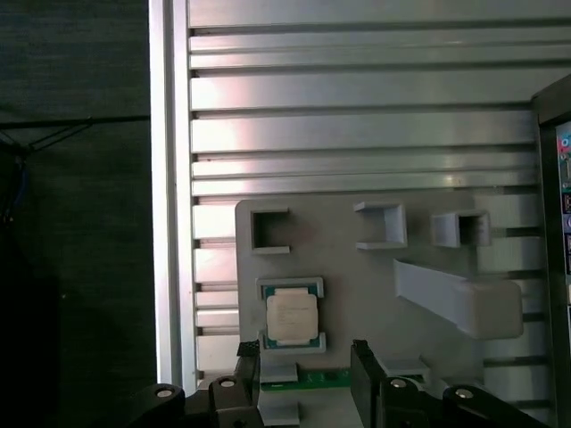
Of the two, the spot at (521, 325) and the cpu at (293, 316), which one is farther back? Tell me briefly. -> Probably the cpu at (293, 316).
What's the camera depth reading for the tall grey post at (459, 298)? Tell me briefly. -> 0.189 metres.
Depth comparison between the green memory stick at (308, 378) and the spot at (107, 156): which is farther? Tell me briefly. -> The spot at (107, 156) is further away.
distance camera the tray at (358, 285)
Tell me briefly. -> Approximately 0.318 metres.
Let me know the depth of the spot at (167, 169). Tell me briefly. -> The camera is 0.327 metres from the spot at (167, 169).
